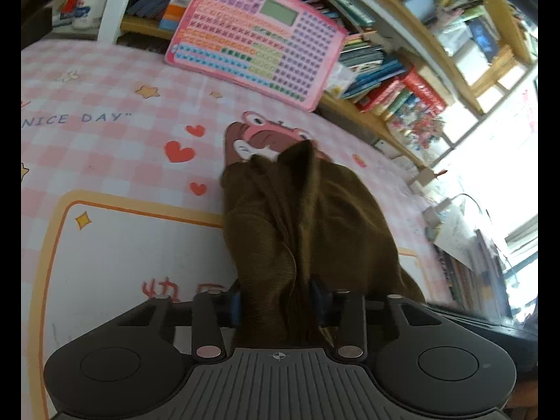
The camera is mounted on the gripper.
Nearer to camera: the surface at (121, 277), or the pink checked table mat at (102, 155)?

the surface at (121, 277)

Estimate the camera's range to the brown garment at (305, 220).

5.8 inches

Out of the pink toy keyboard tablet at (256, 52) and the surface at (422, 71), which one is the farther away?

the surface at (422, 71)

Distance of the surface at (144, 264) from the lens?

6.0 inches

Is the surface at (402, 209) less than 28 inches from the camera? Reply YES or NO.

YES

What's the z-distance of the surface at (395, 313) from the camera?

3.0 inches

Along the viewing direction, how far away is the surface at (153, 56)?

12.0 inches

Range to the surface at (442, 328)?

2.4 inches

